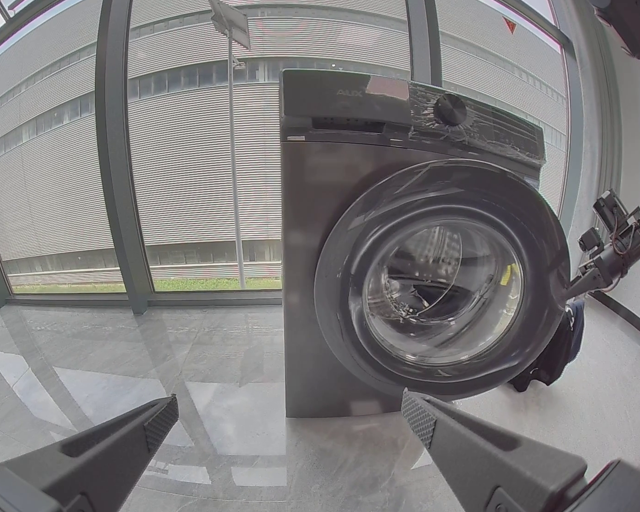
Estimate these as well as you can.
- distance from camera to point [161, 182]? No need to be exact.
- approximately 101 cm
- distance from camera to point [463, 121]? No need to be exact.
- approximately 38 cm
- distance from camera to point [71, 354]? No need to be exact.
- approximately 67 cm
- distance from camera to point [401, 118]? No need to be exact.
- approximately 37 cm
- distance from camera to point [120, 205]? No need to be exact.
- approximately 89 cm
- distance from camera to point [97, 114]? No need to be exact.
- approximately 70 cm
